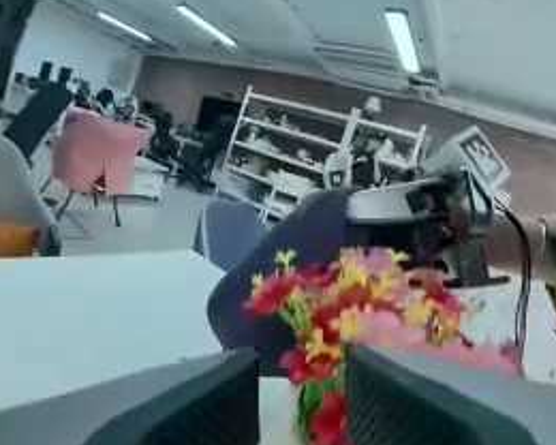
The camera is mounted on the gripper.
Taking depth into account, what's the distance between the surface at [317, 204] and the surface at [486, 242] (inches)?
approx. 7.1 in
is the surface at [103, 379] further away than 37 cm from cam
no
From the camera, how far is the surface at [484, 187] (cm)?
approx. 26.6 cm
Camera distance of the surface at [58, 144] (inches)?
approx. 83.8 in
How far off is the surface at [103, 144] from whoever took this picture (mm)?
approx. 2159 mm
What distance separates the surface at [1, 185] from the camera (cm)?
approx. 75.6 cm
